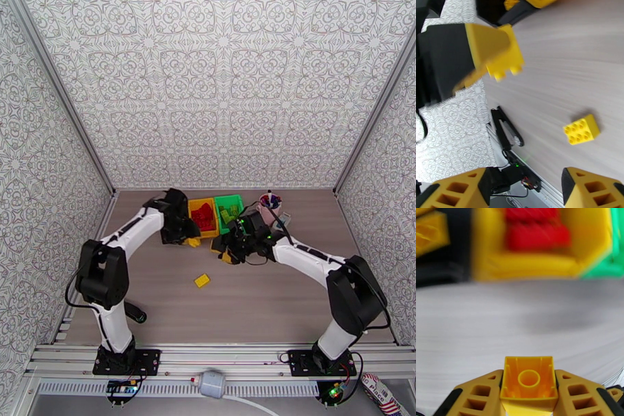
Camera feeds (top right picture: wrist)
tool tip to the loose yellow brick at pixel (582, 129), distance please
Tell me briefly.
5.0 inches from the fingertips.

